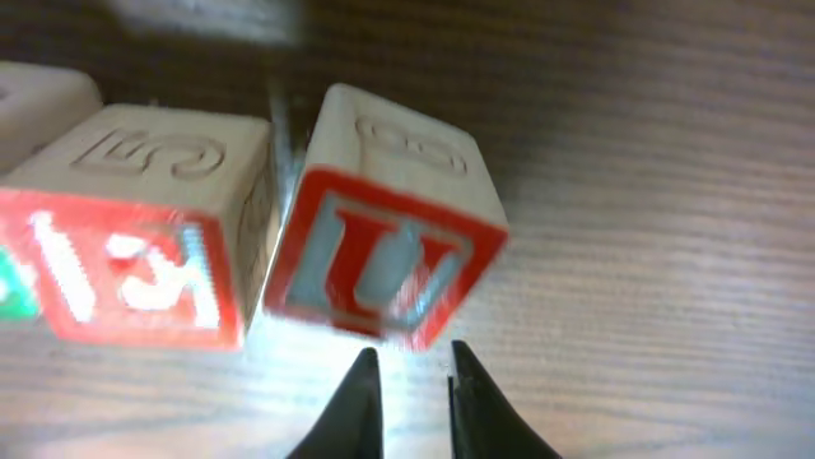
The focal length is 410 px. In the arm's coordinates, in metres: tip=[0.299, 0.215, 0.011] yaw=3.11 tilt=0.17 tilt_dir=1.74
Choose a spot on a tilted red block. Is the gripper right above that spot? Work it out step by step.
Tilted red block: pixel (381, 242)
Spot straight below the gripper: (400, 313)
Error right in the picture: about -0.003 m
Error up in the picture: about 0.047 m
Picture right, in the arm's axes = (cos(yaw), sin(yaw)) = (cos(3.11), sin(3.11)) = (-1.000, 0.032)
Picture up, in the arm's axes = (-sin(yaw), cos(yaw)) = (-0.032, -1.000)
Move = error right * picture right + error up * picture up = -0.003 * (-1.000, 0.032) + 0.047 * (-0.032, -1.000) = (0.001, -0.047) m
New position = tip + move = (0.299, 0.215) + (0.001, -0.047) = (0.300, 0.168) m
Length of the move = sqrt(0.001^2 + (-0.047)^2) = 0.047 m
Lined up (within 0.02 m)? 0.047 >= 0.02, so no
